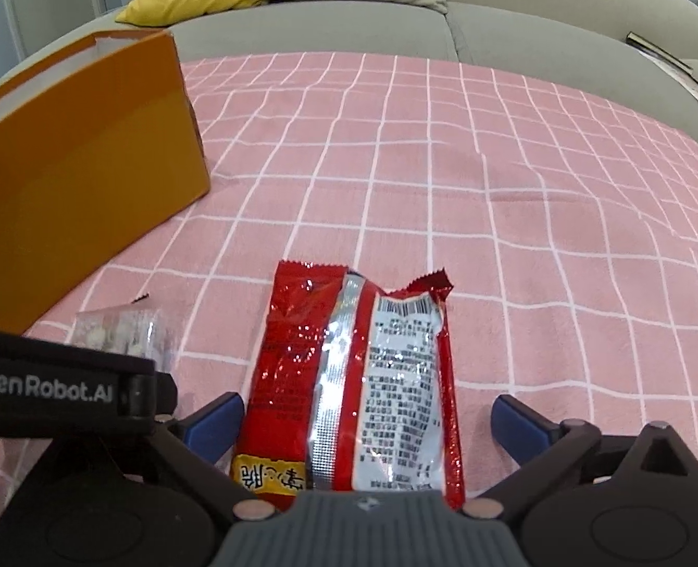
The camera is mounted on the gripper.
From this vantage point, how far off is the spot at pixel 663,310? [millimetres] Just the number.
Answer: 171
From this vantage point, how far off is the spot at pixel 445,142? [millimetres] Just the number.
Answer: 278
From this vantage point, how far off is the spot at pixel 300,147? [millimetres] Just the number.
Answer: 277
